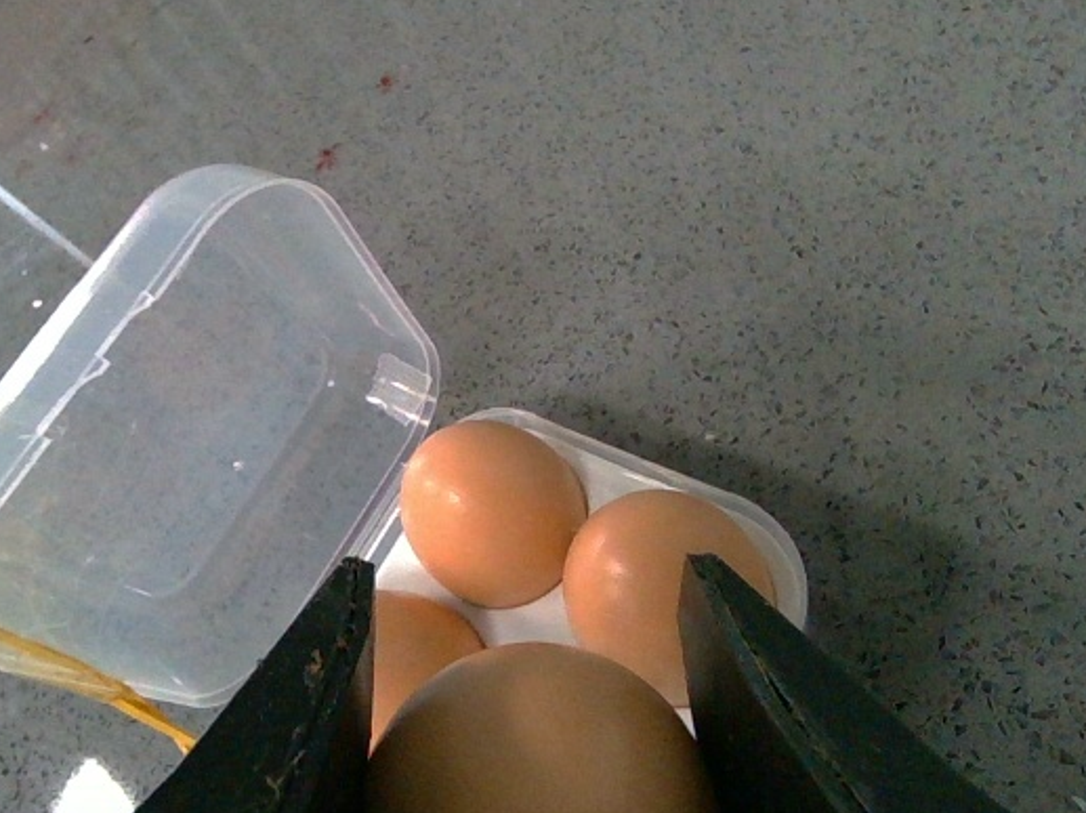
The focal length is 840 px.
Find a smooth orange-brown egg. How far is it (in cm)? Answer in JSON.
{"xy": [532, 769], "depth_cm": 7.7}
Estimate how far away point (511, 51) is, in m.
0.341
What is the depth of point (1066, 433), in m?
0.187
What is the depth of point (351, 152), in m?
0.352
